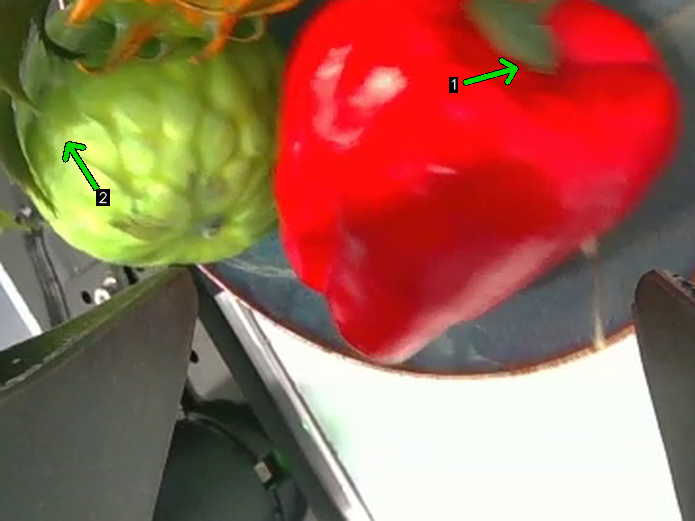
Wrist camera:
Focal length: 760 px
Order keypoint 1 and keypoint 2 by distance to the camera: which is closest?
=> keypoint 1
